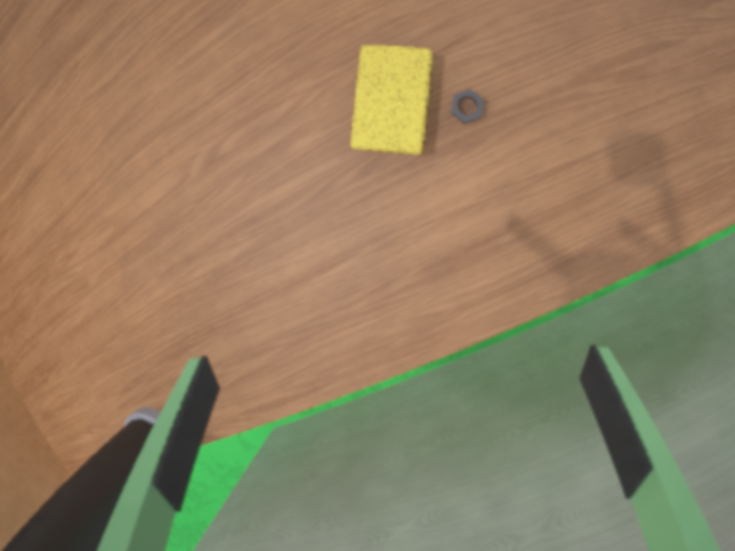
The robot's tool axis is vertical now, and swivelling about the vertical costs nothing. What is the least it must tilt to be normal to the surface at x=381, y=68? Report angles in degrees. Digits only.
0
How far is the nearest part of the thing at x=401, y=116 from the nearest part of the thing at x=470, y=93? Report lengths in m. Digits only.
0.020
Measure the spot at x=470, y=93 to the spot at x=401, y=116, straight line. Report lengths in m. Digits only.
0.063
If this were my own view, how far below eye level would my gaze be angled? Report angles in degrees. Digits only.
73
